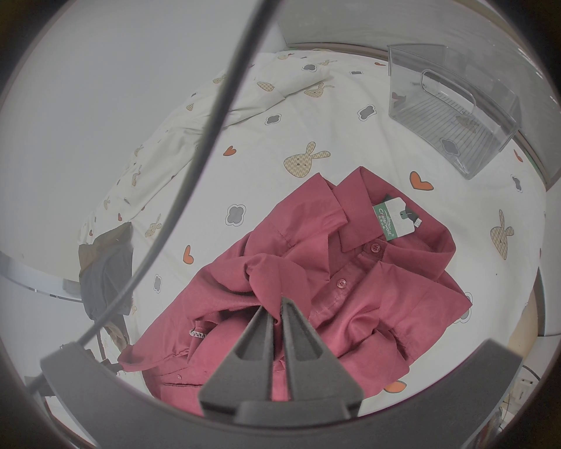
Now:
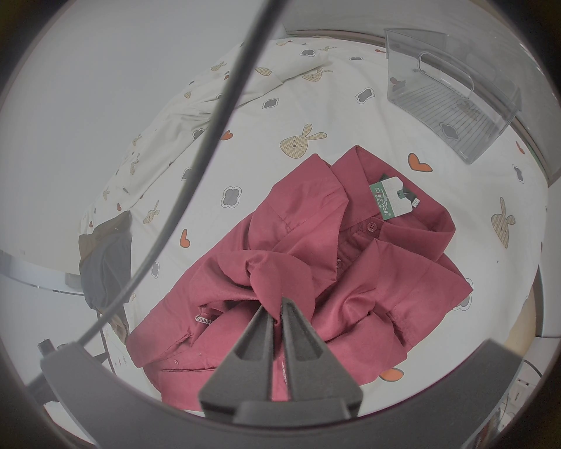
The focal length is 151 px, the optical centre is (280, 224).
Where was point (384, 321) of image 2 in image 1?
[388, 338]
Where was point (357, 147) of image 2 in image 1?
[361, 168]
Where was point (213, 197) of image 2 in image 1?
[217, 214]
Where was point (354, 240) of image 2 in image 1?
[359, 261]
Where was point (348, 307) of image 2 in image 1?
[353, 326]
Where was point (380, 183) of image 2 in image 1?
[384, 204]
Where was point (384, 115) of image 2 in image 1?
[385, 132]
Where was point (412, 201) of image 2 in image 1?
[414, 221]
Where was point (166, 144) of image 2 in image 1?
[168, 157]
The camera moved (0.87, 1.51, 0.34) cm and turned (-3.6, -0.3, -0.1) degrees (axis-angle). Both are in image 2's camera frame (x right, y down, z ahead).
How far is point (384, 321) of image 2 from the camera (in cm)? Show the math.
Same point in image 1: (388, 338)
Lens distortion: too large to triangulate
Depth by eye ~ 11.7 cm
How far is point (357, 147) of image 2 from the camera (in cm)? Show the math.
Same point in image 1: (361, 168)
Lens distortion: too large to triangulate
Depth by eye ~ 17.9 cm
